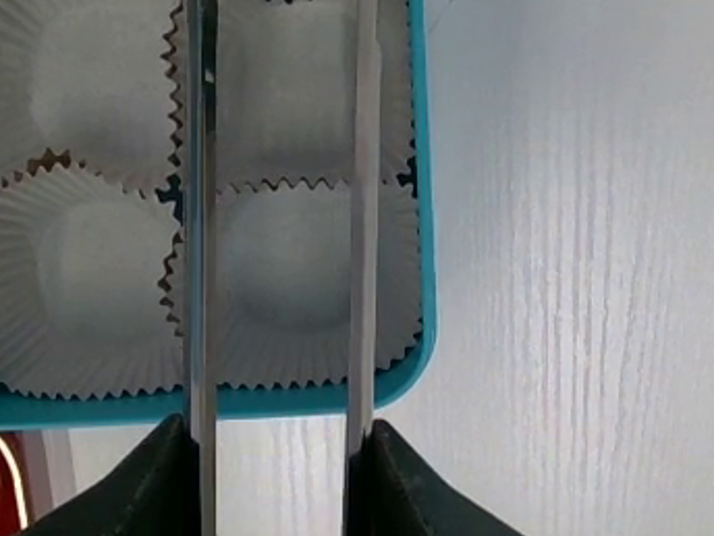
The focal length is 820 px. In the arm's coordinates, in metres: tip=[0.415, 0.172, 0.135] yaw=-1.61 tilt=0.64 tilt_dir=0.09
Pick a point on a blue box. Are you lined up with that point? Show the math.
Blue box: pixel (40, 414)
Spot straight below the gripper: (317, 308)
Error right in the image ≈ -0.074 m
Error up in the image ≈ -0.023 m
Image right, in the arm's axes = (cos(yaw), sin(yaw)) = (cos(-1.61), sin(-1.61)) = (-0.039, -0.999)
Image up, in the arm's axes = (-sin(yaw), cos(yaw)) = (0.999, -0.039)
Move = error right × image right + error up × image up = -0.074 × (-0.039, -0.999) + (-0.023) × (0.999, -0.039) = (-0.020, 0.075) m
Target = tip + move = (0.415, 0.172) + (-0.020, 0.075) = (0.395, 0.247) m
Length of the move = √((-0.020)² + 0.075²) = 0.078 m
Lined up (within 0.02 m)? 0.078 ≥ 0.02, so no
